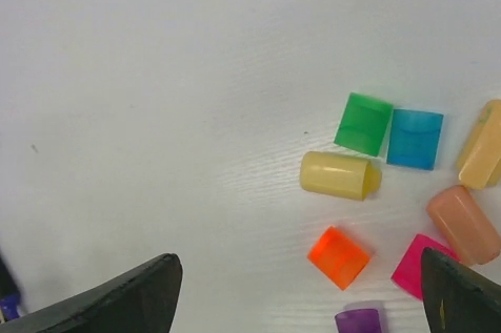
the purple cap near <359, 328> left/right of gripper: Right.
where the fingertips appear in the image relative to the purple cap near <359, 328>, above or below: Above.
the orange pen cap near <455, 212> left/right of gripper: Right.
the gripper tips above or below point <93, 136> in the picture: Below.
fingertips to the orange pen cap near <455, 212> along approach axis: 53 millimeters.
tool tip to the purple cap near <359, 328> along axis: 21 millimeters.
